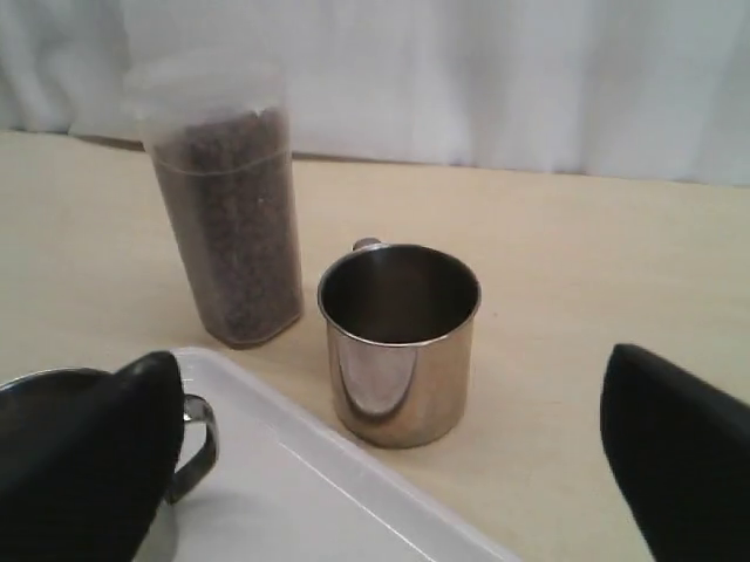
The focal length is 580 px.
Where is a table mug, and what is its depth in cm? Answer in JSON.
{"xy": [400, 303], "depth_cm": 33.7}
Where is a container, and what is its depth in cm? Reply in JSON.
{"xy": [209, 105], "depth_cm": 28.8}
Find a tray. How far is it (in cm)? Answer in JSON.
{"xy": [293, 492], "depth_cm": 28.5}
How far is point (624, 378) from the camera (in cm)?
11.0
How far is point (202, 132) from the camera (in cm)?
28.8
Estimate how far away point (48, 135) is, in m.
0.687
